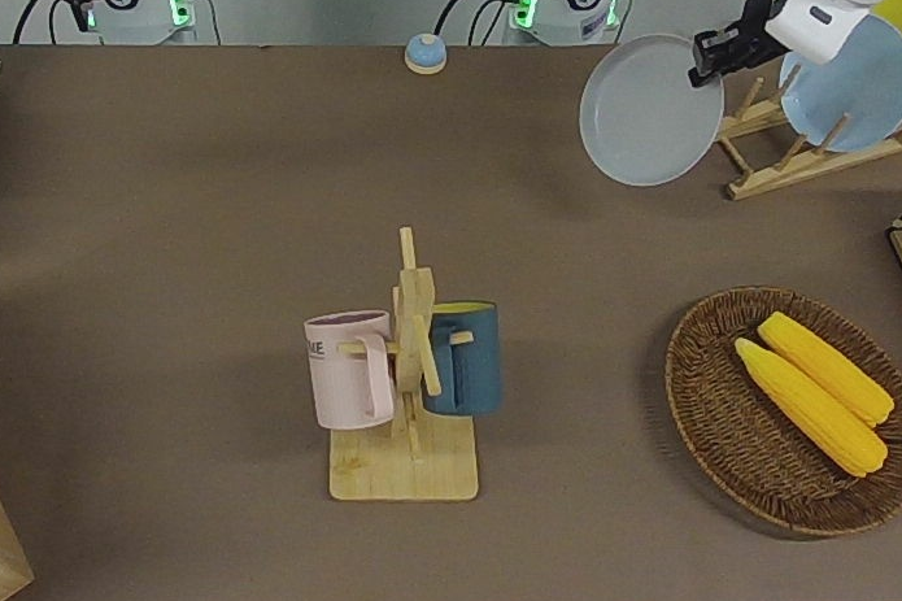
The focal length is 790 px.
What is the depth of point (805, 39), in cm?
72.5
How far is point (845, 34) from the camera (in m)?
0.73
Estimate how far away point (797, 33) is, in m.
0.72
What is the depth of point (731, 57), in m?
0.86
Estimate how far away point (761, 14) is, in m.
0.80
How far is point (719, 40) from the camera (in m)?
0.84
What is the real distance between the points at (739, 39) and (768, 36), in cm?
3.2
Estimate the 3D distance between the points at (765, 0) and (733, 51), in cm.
7.1
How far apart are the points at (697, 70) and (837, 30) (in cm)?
19.6
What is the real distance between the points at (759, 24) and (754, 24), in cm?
0.5
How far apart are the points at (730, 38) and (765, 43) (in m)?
0.04
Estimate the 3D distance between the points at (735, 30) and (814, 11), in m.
0.10
